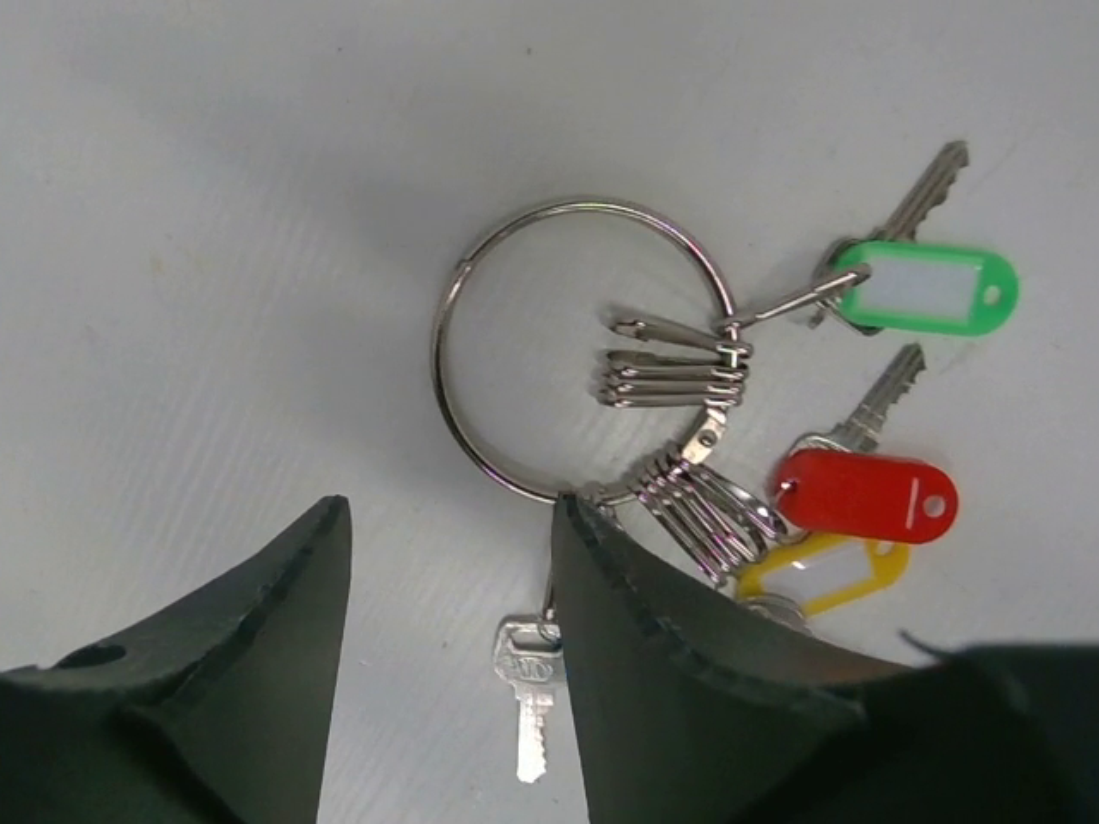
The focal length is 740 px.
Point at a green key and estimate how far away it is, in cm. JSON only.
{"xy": [938, 290], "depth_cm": 19.3}
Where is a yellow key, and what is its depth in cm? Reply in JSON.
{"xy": [826, 570], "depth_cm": 21.0}
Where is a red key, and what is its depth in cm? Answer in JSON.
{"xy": [866, 496], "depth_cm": 20.0}
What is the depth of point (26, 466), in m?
0.218
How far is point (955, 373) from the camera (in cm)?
19.9
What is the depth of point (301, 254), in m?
0.203
